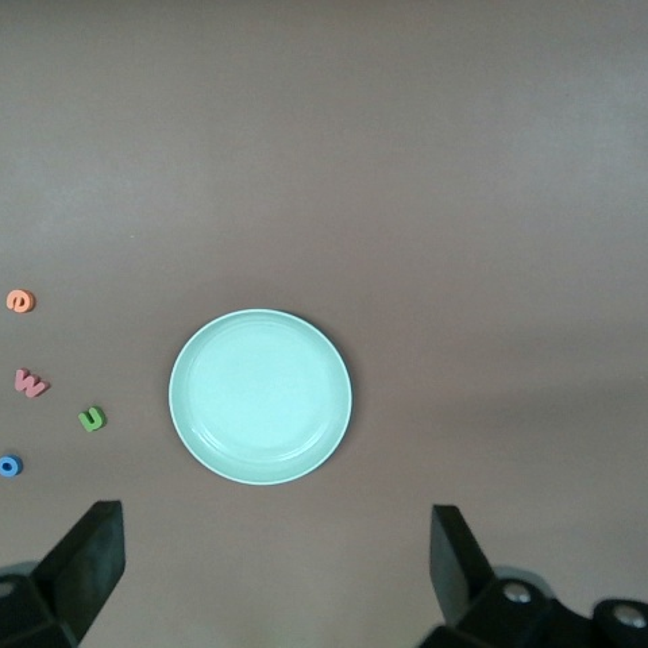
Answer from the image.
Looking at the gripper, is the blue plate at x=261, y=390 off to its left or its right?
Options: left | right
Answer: left
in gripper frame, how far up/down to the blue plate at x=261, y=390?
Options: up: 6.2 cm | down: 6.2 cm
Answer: down: 6.2 cm
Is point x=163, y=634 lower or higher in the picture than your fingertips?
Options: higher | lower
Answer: lower
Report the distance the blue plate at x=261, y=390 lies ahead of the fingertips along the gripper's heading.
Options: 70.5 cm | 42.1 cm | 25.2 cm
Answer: 42.1 cm
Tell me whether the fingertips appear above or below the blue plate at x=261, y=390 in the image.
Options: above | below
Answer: below
